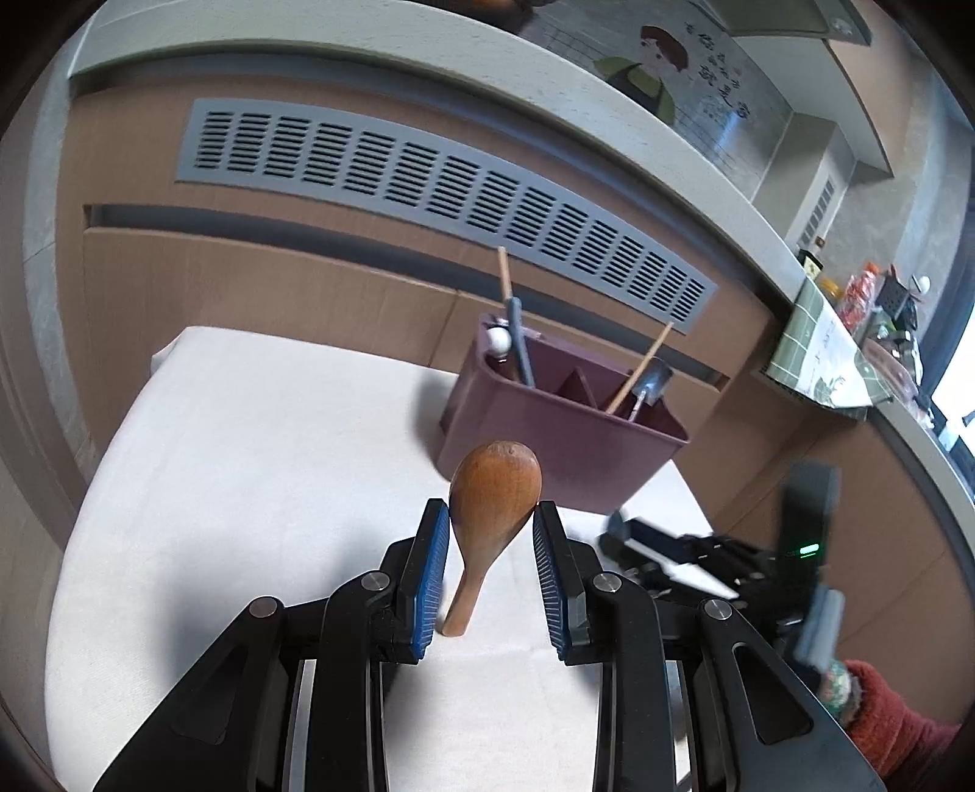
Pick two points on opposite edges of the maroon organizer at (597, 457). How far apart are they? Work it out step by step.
True size ≈ 12.4 cm
Edges: (543, 491), (591, 353)
Apparent size = √((591 - 543)² + (491 - 353)²) = 146 px
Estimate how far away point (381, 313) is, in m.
0.343
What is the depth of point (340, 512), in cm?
22.6
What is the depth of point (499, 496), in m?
0.116
